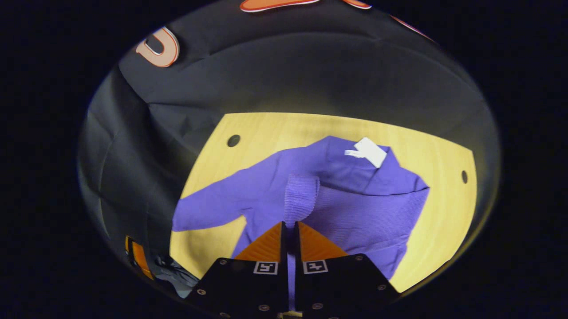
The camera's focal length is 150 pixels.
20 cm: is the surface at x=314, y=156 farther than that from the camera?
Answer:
Yes.
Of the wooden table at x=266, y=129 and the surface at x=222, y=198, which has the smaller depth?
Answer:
surface at x=222, y=198
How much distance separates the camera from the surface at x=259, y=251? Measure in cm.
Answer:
8.4
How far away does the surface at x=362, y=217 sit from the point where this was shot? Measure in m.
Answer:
0.242
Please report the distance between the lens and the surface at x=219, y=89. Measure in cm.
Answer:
33.5
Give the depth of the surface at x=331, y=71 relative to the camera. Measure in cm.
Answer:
21.4
